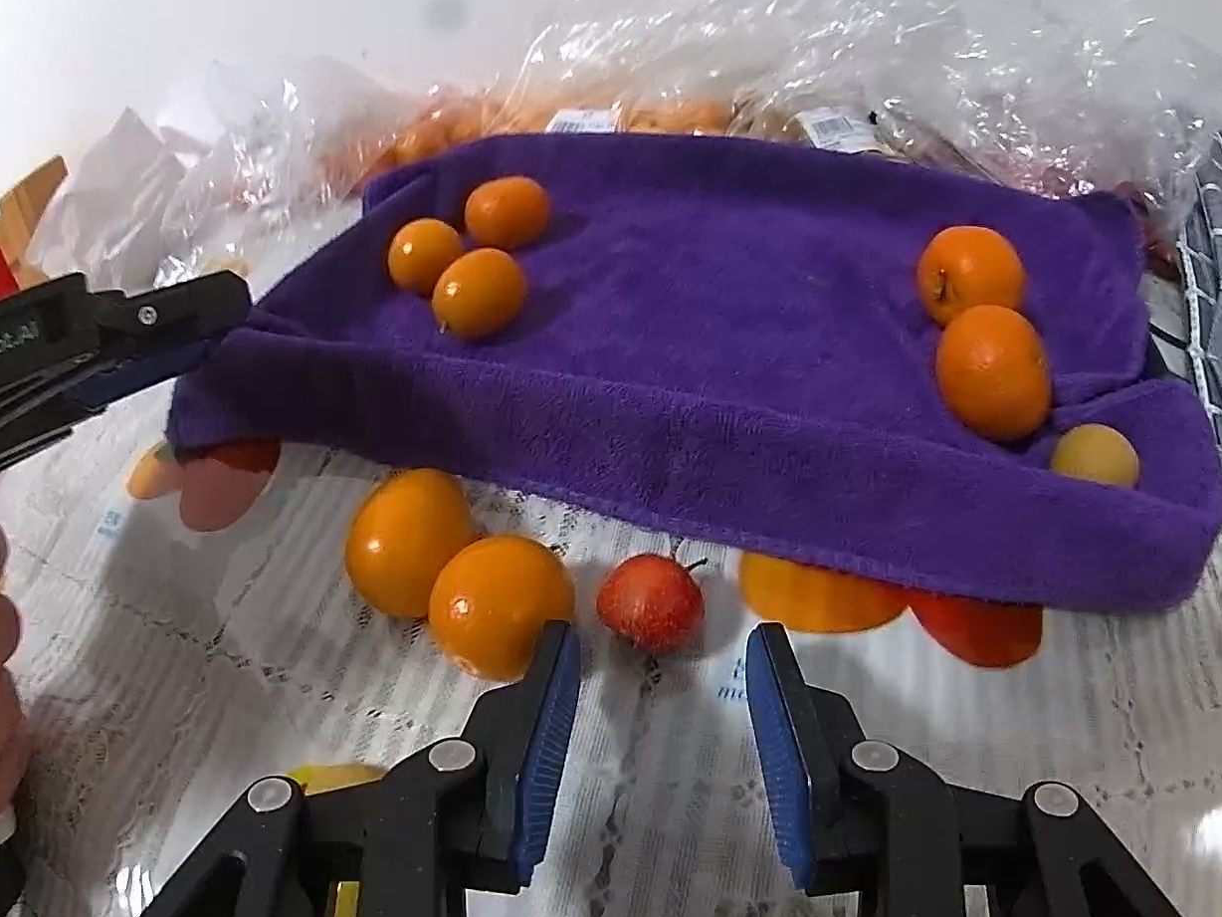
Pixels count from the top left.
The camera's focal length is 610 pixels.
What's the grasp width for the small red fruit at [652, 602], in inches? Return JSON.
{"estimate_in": 0.9}

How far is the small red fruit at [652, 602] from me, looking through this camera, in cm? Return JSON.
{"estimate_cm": 12.7}

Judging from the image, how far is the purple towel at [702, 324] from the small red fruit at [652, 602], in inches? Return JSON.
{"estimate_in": 4.8}

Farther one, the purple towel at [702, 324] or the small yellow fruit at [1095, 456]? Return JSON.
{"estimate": "purple towel"}

